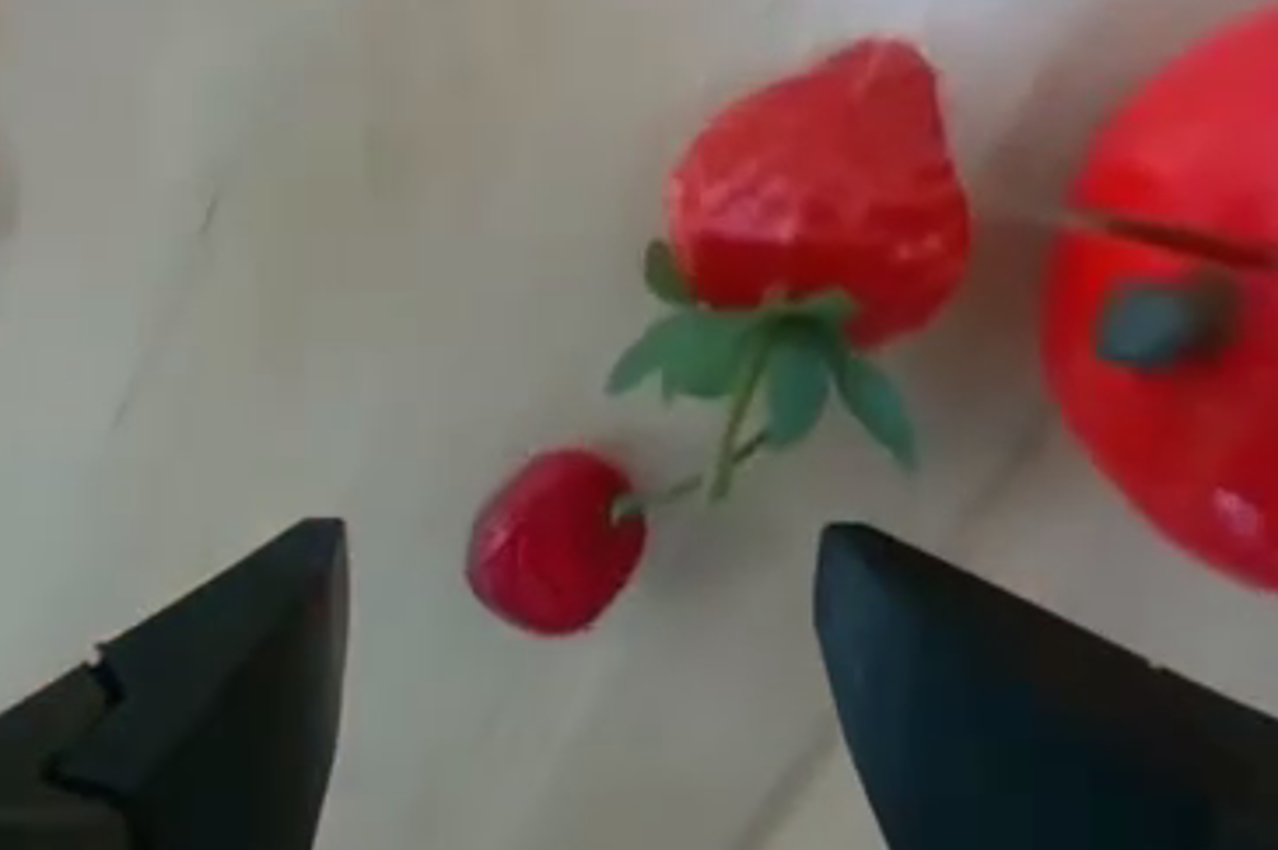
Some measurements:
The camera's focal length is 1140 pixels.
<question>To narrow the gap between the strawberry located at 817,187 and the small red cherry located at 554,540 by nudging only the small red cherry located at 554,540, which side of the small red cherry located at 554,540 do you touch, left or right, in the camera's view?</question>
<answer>Left.</answer>
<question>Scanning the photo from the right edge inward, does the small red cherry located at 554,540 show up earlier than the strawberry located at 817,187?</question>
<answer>No.</answer>
